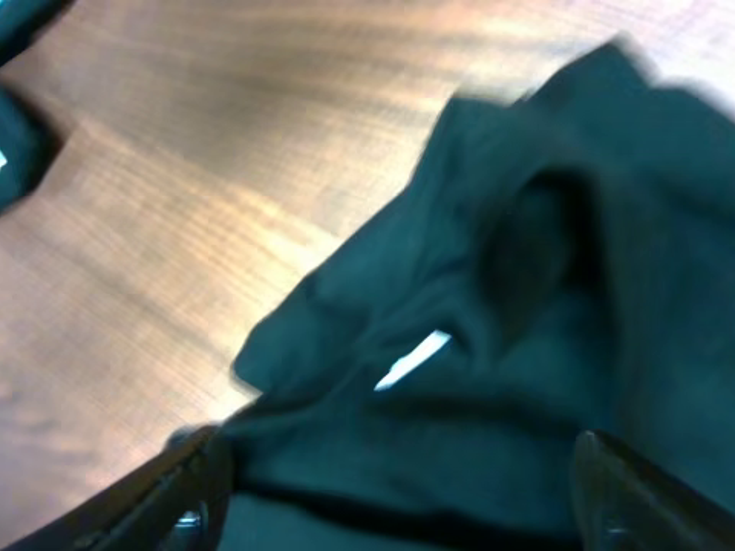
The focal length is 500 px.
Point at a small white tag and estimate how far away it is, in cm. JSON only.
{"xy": [440, 337], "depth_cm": 21.0}
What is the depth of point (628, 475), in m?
0.073
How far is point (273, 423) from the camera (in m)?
0.225
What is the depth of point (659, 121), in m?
0.192
